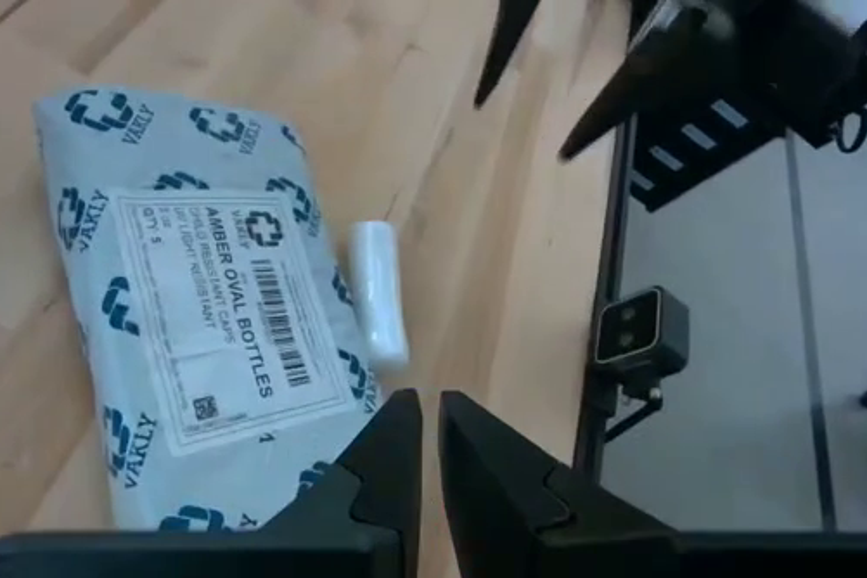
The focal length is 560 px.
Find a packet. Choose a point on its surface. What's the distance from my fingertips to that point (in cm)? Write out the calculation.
Where the fingertips would meet: pixel (432, 415), depth ~ 11.0 cm
Packet: pixel (205, 329), depth ~ 21.1 cm
Forward = object depth - fingertip depth = 21.1 - 11.0 = 10.1 cm
Right of the fingertips ~ -7.6 cm
Down from the fingertips ~ -1.4 cm
Straight-line distance = sqrt(forward**2 + right**2 + down**2) = sqrt(10.1**2 + (-7.6)**2 + (-1.4)**2) = 12.7 cm
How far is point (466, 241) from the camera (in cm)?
37.1
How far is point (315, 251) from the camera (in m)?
0.256
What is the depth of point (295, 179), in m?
0.270
